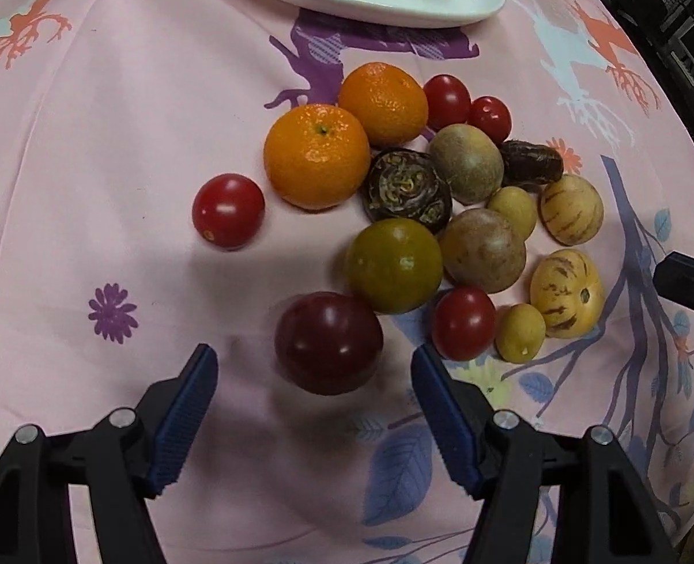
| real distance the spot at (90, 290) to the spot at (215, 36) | 16.6 centimeters |
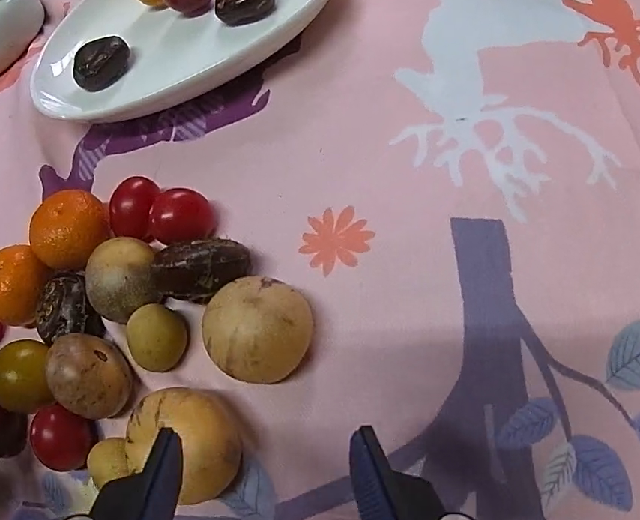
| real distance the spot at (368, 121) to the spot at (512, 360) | 13.5 centimeters |
